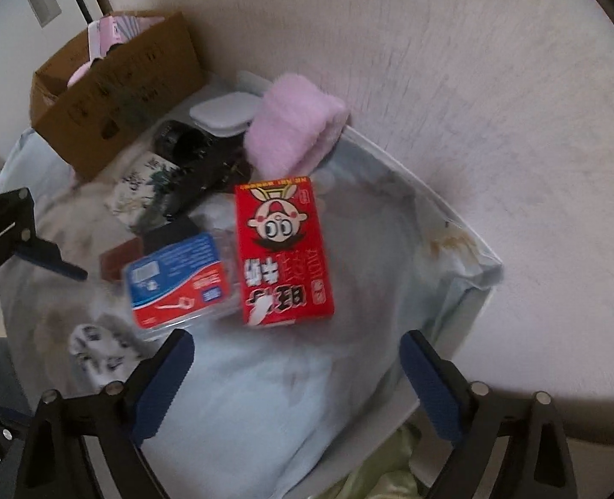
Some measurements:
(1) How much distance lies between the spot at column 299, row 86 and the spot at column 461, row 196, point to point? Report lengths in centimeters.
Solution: About 13.1 cm, straight-line.
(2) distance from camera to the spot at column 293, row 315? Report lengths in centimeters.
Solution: That's 13.4 cm.
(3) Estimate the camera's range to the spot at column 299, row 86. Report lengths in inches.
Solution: About 6.2 in from the camera.
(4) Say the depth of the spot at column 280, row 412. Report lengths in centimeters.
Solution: About 13.6 cm from the camera.
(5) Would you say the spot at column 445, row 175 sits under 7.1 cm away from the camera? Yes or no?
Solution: no
